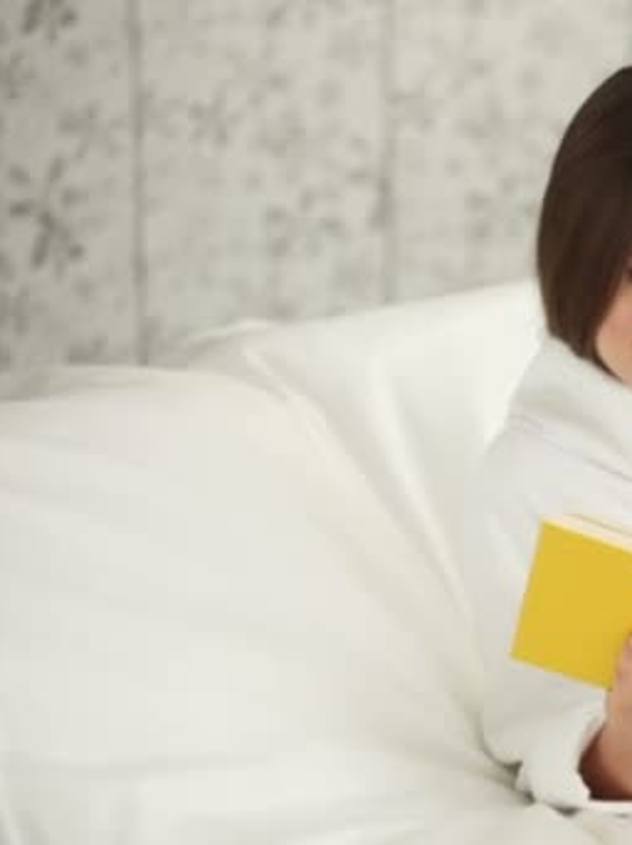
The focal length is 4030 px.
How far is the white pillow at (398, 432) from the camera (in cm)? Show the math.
Edges: (183, 352), (535, 352)
Physical size ~ 28.3 cm
Size in pixels = 535 - 183 = 352 px
Depth = focal length * physical size / size in pixels = 4030 * 28.3 / 352 = 324.0 cm
